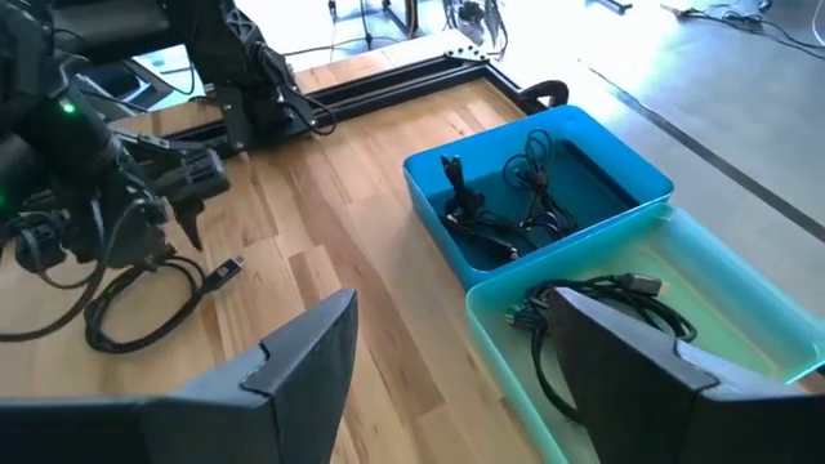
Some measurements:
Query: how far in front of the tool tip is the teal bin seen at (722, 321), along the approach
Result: The teal bin seen at (722, 321) is 10.4 inches ahead.
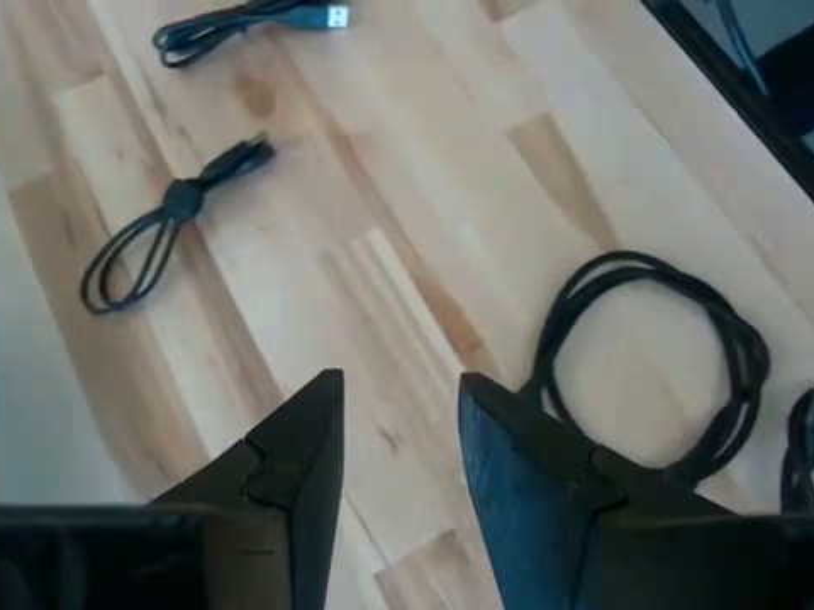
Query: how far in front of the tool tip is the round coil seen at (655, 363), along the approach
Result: The round coil seen at (655, 363) is 6.4 inches ahead.
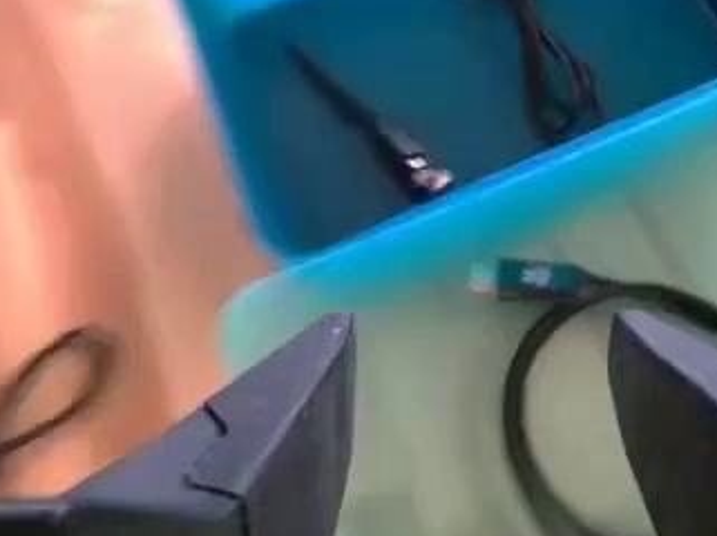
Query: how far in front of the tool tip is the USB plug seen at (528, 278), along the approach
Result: The USB plug seen at (528, 278) is 7.5 inches ahead.
